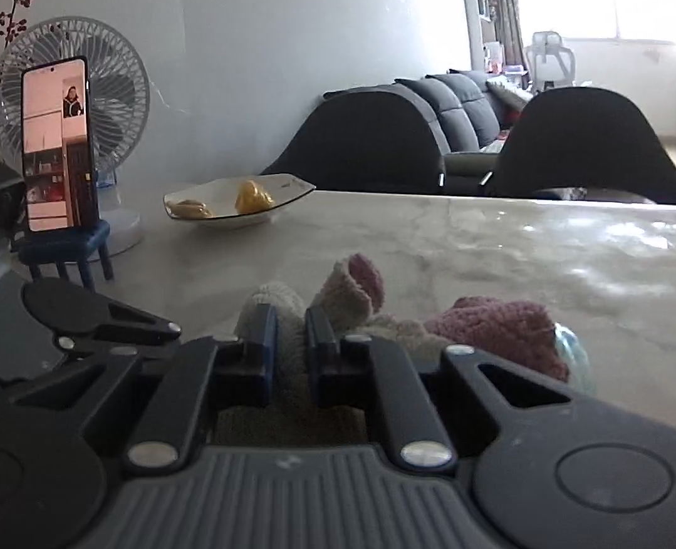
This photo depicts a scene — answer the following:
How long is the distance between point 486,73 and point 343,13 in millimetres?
2685

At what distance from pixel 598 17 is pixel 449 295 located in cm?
494.0

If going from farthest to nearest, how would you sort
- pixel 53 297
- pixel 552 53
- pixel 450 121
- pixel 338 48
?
1. pixel 552 53
2. pixel 450 121
3. pixel 338 48
4. pixel 53 297

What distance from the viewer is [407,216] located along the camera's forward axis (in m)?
0.491

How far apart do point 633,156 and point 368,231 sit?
87.1 cm

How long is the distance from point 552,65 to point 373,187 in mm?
3247

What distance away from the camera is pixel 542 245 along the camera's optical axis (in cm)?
38.2

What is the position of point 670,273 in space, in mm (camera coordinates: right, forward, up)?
(265, 299, -10)

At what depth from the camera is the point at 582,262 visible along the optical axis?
0.342 meters

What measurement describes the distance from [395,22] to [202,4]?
1.378m

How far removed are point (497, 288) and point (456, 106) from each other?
2086 millimetres

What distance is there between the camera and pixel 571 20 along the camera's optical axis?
3.800 m

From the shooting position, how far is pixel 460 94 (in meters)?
2.453

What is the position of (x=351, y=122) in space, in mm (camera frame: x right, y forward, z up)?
(40, 1157, 391)

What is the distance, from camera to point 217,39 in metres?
1.018

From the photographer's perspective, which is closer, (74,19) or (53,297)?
(53,297)

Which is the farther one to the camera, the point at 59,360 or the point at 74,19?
the point at 74,19

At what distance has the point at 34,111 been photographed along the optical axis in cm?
33.2

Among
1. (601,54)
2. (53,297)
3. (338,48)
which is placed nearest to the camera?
(53,297)

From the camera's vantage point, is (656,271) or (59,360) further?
(656,271)

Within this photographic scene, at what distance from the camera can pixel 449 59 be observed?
117.29 inches

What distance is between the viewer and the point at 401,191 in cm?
106.8

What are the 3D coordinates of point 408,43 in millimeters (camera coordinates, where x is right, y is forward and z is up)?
(396, 2223, 1204)
